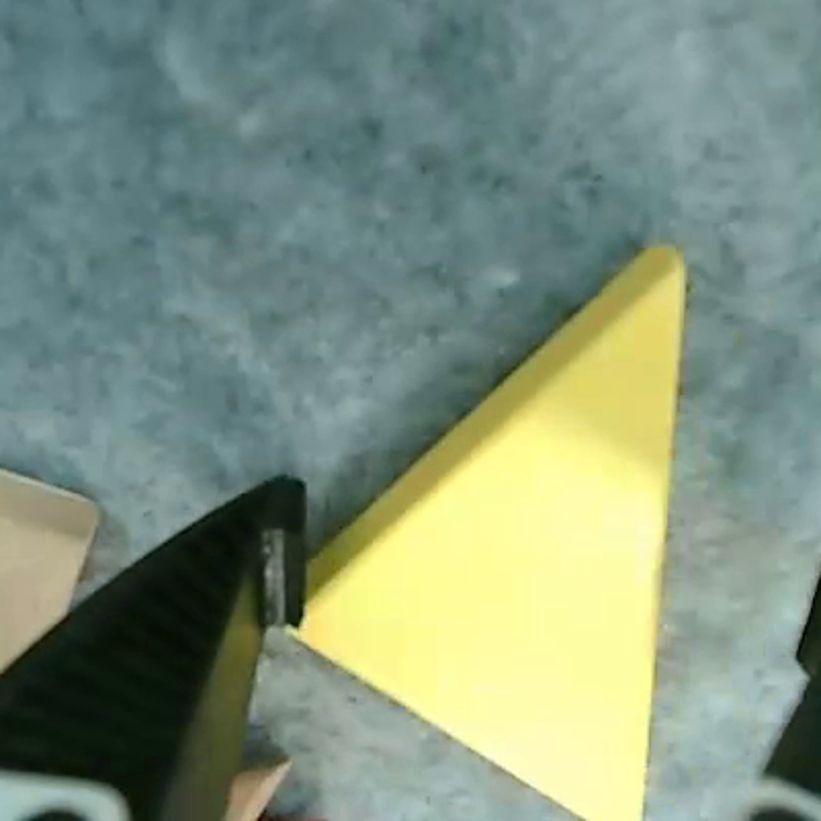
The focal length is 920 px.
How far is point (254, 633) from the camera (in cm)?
10.5
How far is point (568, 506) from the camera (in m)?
0.110
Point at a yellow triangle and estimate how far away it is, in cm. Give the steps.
Location: (488, 594)
Edge pixels: (367, 511), (663, 536)
Apparent size = √((663 − 367)² + (536 − 511)²) = 297 px
Real size ≈ 3.6 cm
Distance = focal length × real size ÷ apparent size = 920 × 3.6 ÷ 297 = 11.2 cm
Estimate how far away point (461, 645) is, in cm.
12.1
